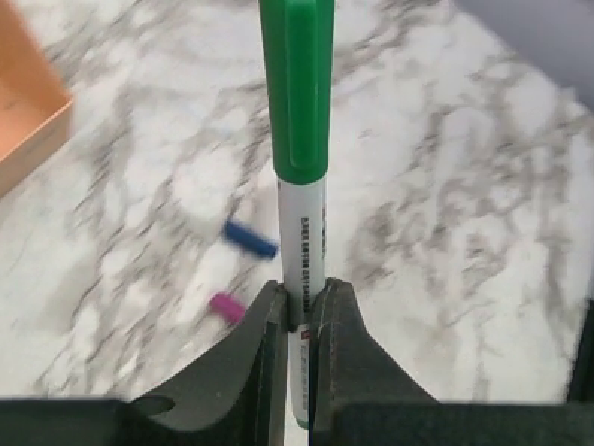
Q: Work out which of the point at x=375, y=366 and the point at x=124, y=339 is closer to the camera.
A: Measured from the camera, the closer of the point at x=375, y=366 and the point at x=124, y=339 is the point at x=375, y=366.
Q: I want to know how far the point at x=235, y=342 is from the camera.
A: The camera is separated from the point at x=235, y=342 by 10.2 centimetres.
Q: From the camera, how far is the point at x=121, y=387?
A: The point at x=121, y=387 appears at a camera distance of 34.8 centimetres.
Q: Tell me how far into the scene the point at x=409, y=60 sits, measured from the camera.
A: The camera sees the point at x=409, y=60 at a depth of 57.5 centimetres.
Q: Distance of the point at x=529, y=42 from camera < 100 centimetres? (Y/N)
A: Y.
